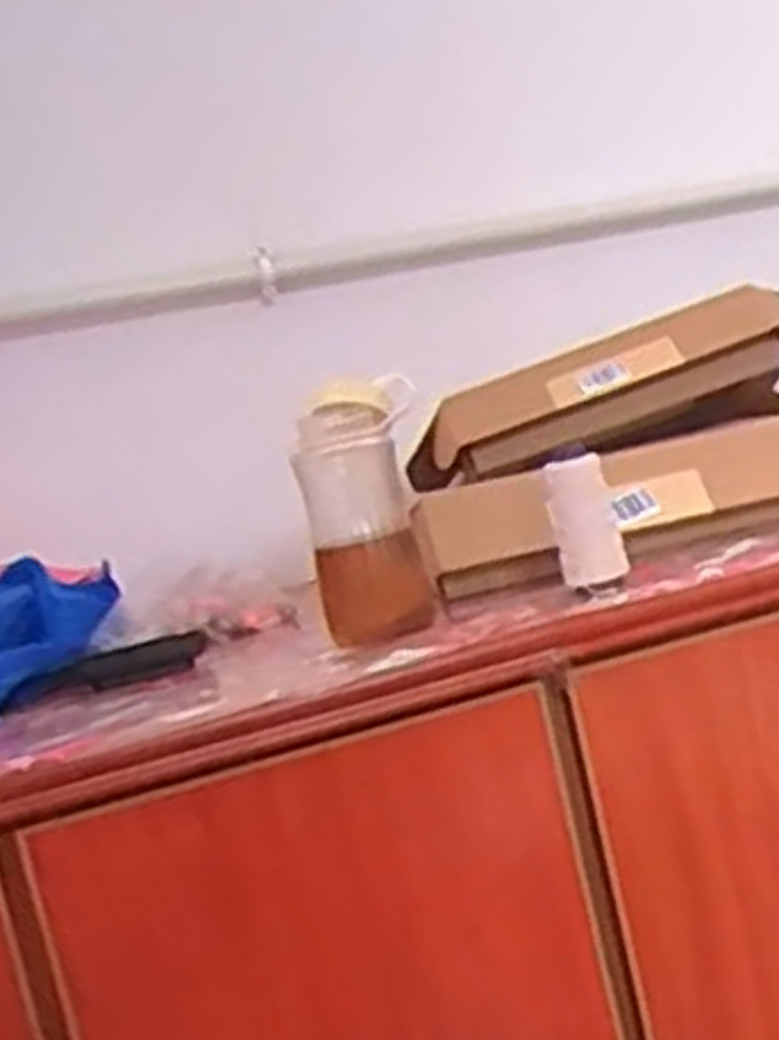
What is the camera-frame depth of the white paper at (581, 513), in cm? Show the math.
Opposite edges: (569, 458), (601, 587)
Real size parallel to the image plane: about 11.2 cm
Size in the image = sqrt((601 - 569)^2 + (587 - 458)^2) = 133 px
Focal length: about 1390 px
Distance from the camera = focal length * real size / size in the image = 1390 * 11.2 / 133 = 117.1 cm
